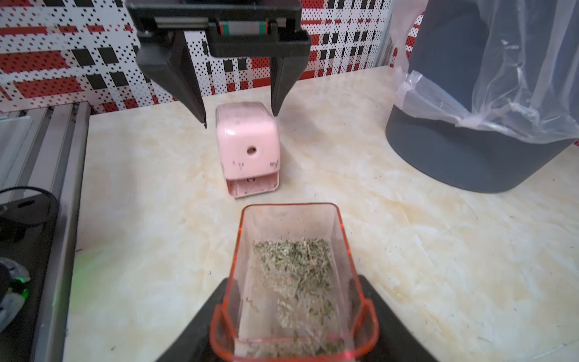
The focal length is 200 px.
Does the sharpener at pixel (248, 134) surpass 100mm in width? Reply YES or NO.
NO
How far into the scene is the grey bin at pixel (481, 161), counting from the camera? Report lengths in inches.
9.1in
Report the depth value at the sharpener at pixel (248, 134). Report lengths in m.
0.168m
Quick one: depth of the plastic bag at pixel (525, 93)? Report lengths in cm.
16.4cm
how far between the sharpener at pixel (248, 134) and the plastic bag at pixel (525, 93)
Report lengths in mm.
228mm
